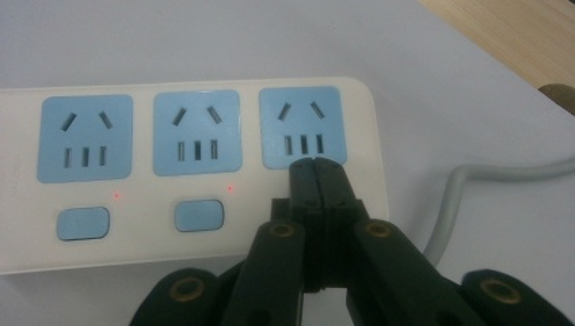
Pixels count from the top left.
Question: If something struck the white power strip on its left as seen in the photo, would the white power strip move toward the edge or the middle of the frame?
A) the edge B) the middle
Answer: B

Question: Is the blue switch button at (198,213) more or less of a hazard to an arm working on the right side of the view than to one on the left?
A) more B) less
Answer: B

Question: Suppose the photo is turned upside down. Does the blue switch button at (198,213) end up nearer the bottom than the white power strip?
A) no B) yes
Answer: A

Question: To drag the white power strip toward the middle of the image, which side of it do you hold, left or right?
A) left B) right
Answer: B

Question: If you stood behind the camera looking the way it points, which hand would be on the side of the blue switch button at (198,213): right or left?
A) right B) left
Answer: B

